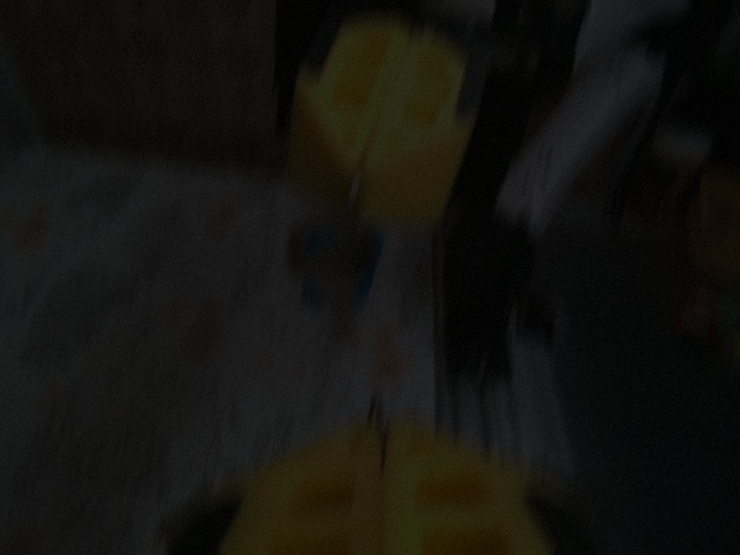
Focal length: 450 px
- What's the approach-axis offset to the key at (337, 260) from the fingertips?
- ~4.0 cm
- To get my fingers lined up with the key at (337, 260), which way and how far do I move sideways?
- 1.2 cm to the left
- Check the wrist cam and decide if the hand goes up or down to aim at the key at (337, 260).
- up
